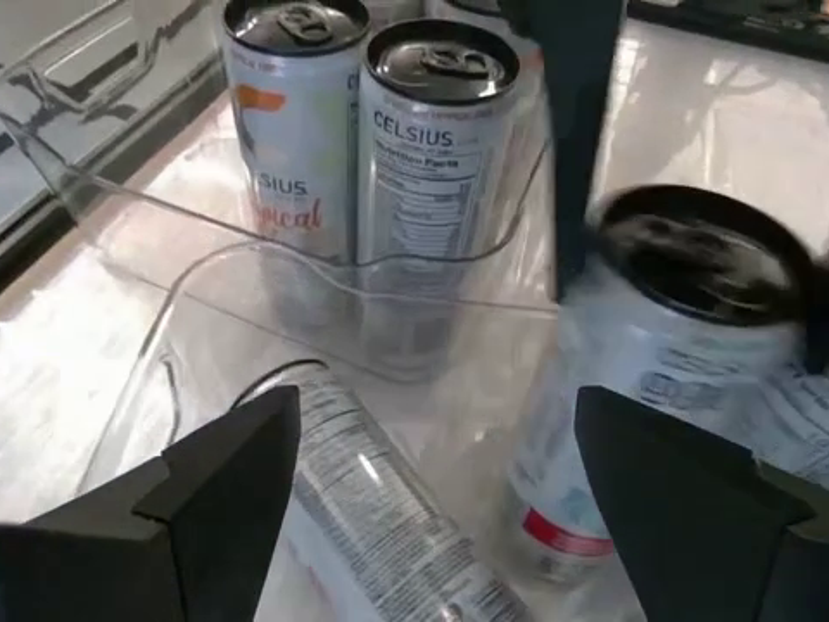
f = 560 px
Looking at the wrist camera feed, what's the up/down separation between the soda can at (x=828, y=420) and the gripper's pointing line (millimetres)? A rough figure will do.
Estimate: 16 millimeters down.
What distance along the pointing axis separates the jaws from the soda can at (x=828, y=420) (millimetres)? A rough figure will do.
It's 24 millimeters.
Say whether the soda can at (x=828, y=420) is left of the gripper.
No.
